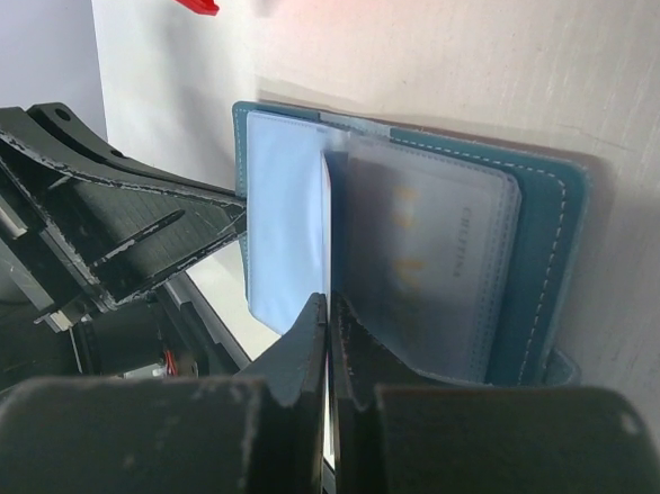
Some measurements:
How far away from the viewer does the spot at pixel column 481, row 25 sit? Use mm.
103 millimeters

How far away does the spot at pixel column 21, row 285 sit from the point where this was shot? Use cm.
19.8 centimeters

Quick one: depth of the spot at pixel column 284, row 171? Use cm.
16.4 centimeters

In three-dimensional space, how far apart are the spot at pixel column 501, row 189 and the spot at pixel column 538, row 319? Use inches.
1.2 inches

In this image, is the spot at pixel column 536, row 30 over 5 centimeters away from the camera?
Yes

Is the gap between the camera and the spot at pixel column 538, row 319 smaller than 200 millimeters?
Yes

